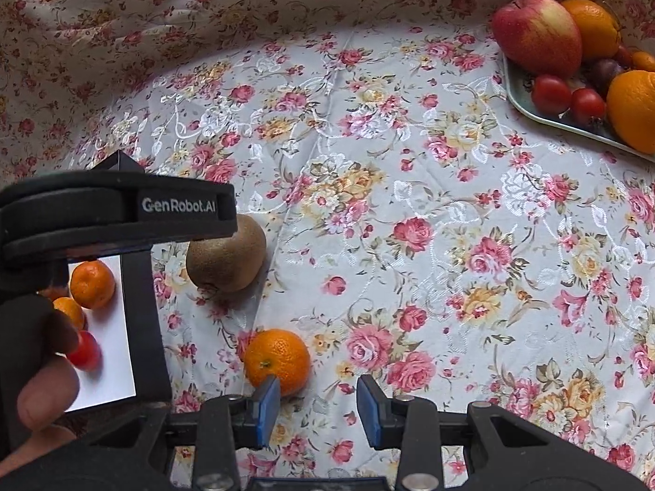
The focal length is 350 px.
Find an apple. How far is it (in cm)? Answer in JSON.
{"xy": [535, 33], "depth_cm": 15.9}
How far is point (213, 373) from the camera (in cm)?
23.5
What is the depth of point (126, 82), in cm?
33.9
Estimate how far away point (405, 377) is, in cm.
20.3
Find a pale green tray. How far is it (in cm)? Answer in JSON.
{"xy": [517, 94], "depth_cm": 21.1}
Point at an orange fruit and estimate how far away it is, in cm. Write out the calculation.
Position in the image: (277, 352)
Edge pixels: (245, 349), (310, 372)
Span in pixels = sqrt((310 - 245)^2 + (372 - 349)^2) = 69 px
True span ≈ 4.0 cm
Distance from the camera = focal length * true span / span in pixels = 350 * 4.0 / 69 = 20.3 cm
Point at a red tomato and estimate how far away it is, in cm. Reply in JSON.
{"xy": [551, 94], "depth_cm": 18.5}
